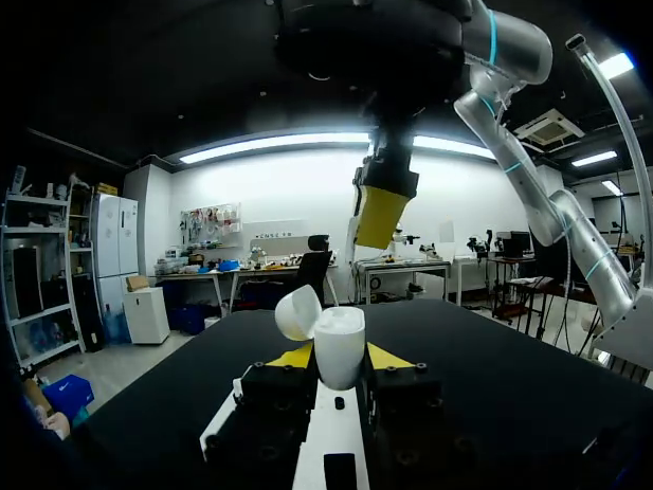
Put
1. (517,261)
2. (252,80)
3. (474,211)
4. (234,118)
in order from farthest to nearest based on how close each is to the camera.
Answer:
(474,211)
(234,118)
(252,80)
(517,261)

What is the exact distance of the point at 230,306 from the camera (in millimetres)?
2506

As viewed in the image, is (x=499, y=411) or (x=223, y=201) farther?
(x=223, y=201)

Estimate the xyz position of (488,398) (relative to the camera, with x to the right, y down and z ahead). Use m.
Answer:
(0.187, 0.178, 0.162)

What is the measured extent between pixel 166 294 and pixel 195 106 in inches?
109.96

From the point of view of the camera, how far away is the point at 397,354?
33.0 cm

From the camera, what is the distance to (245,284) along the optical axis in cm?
257.3

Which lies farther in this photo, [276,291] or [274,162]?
[274,162]

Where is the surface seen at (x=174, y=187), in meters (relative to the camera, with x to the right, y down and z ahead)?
(-2.742, -1.066, 3.240)

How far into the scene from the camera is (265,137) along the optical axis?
2720 mm

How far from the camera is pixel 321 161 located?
3217 mm

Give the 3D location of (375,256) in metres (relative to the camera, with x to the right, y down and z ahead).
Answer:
(0.665, 0.157, 3.011)

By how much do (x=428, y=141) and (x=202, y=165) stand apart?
3.596 m

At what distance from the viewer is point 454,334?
369mm

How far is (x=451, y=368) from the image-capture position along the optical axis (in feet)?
0.830

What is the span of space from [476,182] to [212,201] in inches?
174.03

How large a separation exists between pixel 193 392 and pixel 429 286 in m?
3.150

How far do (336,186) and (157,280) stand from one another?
304.4cm

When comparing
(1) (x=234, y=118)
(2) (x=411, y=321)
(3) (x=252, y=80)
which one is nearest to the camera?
(2) (x=411, y=321)

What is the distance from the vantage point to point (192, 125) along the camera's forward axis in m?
2.702

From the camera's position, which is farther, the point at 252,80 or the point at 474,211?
the point at 474,211

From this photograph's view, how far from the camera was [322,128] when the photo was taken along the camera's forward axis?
8.973ft

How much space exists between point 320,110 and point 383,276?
99.58 inches
